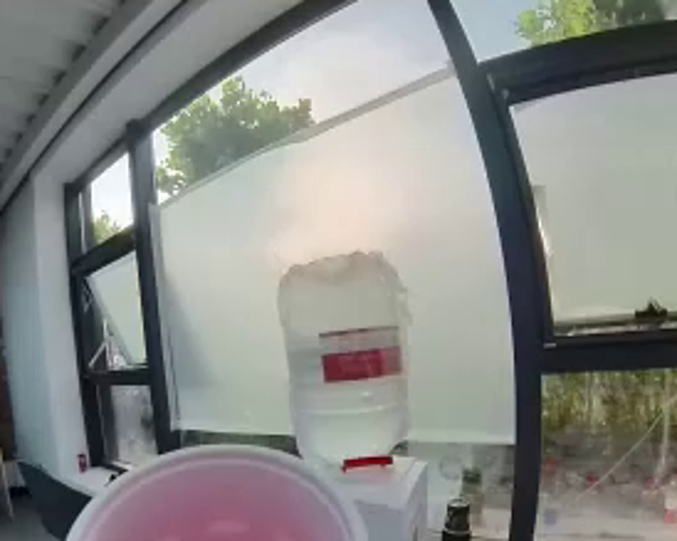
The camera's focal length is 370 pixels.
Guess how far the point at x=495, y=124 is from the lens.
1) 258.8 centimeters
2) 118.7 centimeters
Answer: 2
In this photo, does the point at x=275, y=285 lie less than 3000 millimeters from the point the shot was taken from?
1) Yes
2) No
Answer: 1
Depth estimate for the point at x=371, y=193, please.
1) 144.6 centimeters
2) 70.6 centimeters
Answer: 1
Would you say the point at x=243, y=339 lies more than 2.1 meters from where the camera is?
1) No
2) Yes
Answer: 1
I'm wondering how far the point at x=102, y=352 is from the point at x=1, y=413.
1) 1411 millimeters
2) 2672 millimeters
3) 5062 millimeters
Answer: 1
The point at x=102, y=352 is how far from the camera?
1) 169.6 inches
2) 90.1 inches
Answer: 2
